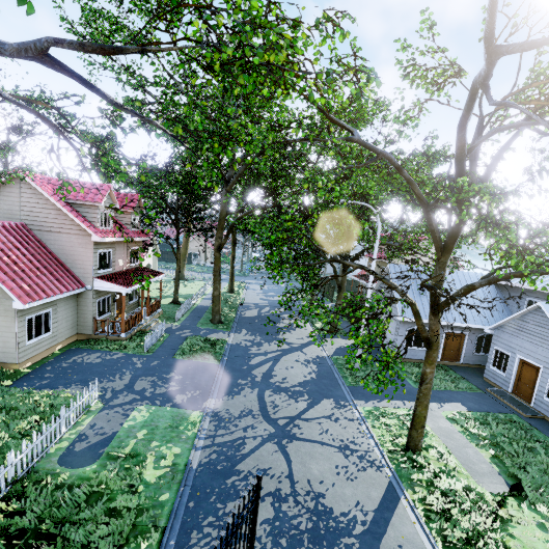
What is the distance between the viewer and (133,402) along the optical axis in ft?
45.5

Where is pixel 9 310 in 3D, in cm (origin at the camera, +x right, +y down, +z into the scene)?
(-1195, 170, 1505)

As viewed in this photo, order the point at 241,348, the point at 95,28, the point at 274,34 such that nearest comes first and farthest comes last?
1. the point at 274,34
2. the point at 241,348
3. the point at 95,28

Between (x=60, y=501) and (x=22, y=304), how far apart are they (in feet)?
31.4

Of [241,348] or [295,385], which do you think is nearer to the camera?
[295,385]

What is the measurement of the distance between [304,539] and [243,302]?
30338 mm

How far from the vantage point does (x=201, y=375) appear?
57.2 ft

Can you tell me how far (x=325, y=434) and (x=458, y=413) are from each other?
24.1ft

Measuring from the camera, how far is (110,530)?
785 centimetres

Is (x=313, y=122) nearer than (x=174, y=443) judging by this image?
No

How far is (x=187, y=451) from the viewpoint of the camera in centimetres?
1122

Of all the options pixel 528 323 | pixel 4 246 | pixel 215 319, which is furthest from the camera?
pixel 215 319

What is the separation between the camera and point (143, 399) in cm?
1422

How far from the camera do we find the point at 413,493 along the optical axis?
10.3 m

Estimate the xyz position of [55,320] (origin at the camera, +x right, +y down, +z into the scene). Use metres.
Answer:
(-11.87, 2.55, 18.00)

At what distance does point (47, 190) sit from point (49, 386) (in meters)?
11.2

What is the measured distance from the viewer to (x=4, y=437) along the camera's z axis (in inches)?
426

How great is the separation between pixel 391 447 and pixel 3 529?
12199 mm

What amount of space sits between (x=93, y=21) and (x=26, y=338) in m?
34.9

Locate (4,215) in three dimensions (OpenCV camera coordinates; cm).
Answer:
(-1541, -329, 1942)

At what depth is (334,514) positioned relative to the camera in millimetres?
9119

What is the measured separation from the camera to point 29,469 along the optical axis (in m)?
9.51

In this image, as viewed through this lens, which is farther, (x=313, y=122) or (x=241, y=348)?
(x=241, y=348)
